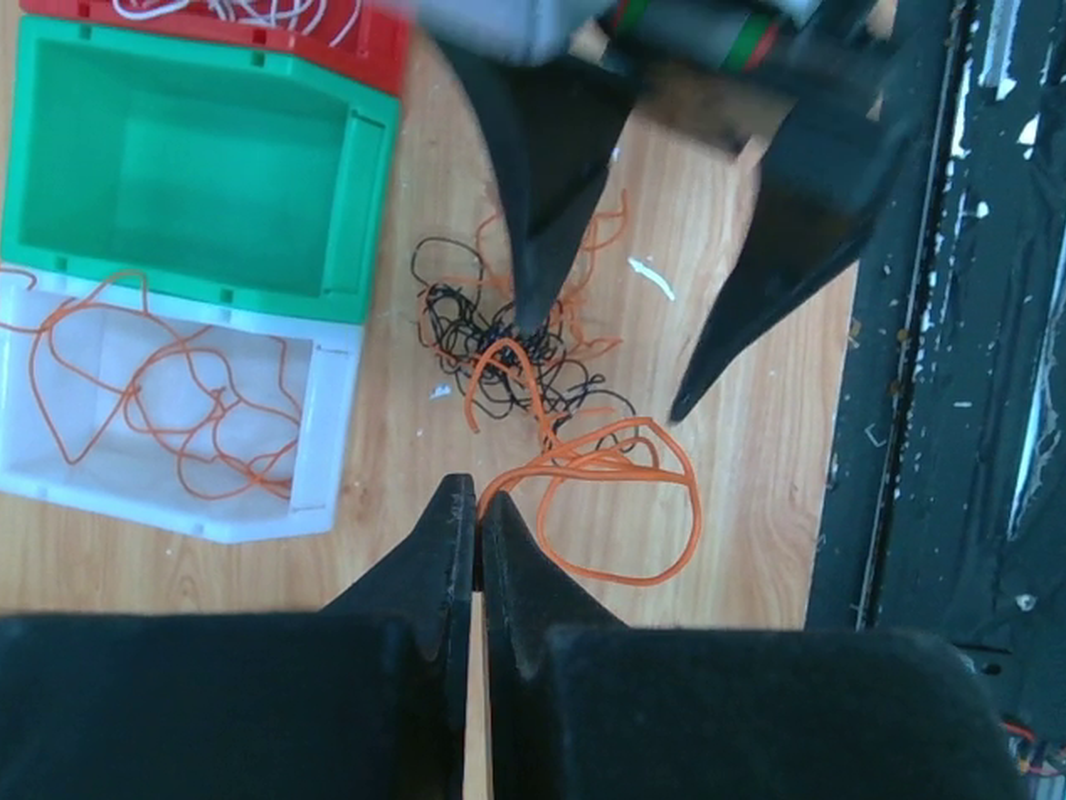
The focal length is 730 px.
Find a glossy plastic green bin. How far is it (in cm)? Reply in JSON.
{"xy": [199, 152], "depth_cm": 42.6}
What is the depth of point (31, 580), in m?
0.48
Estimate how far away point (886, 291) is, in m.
0.41
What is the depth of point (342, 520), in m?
0.45
